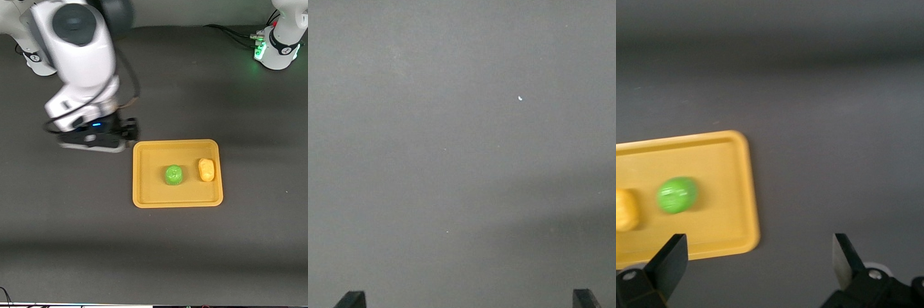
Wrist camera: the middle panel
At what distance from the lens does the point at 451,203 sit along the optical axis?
524 mm

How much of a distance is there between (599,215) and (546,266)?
11.2 cm

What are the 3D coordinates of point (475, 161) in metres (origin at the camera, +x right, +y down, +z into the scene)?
(0.020, 0.012, 0.513)

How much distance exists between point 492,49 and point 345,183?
285 mm

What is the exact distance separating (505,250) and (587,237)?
0.127 meters

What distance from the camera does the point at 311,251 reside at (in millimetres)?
551

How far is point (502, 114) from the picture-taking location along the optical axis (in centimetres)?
50.2

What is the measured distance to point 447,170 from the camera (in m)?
0.518

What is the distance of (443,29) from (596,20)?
20.8cm

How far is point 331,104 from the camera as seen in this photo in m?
0.518

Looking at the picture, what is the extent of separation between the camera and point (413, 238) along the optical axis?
0.536 meters

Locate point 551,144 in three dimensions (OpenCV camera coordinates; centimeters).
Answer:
(12.8, -1.3, 50.2)

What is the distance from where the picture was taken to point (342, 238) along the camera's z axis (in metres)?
0.544

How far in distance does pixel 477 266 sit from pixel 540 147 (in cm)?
20.7

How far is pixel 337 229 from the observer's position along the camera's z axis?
1.779 ft

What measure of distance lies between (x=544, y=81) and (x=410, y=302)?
0.392 metres

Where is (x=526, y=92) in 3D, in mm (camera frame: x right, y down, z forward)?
(92, -85, 495)

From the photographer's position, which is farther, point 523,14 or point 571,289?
point 571,289

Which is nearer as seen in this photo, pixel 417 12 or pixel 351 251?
pixel 417 12

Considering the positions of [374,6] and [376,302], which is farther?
[376,302]

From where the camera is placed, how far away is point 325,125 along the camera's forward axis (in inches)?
20.59
